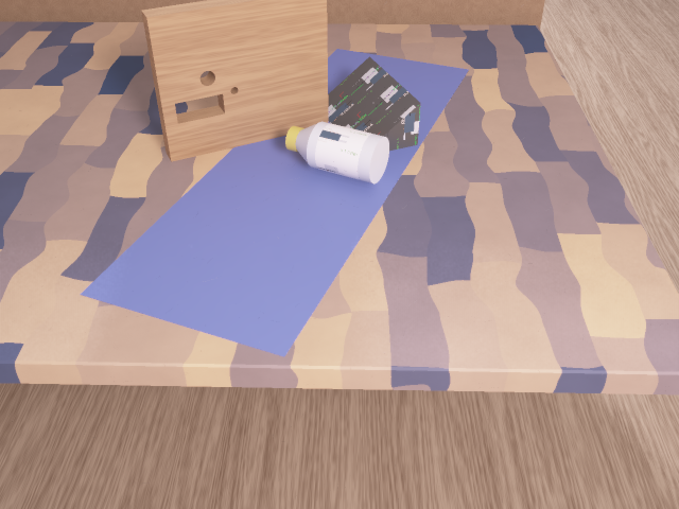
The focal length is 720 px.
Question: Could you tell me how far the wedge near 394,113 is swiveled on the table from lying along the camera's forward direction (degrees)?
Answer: 22

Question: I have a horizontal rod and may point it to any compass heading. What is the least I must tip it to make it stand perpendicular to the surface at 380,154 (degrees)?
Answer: 0

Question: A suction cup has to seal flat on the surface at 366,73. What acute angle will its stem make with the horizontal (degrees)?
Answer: 54

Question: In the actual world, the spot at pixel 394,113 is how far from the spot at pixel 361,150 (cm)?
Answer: 11.3

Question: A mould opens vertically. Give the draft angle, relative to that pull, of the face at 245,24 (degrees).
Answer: 0

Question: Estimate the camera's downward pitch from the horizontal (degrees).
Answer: 38

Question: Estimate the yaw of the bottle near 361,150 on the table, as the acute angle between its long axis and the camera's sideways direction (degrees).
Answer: 27

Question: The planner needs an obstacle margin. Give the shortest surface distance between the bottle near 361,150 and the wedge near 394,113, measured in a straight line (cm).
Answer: 2.0

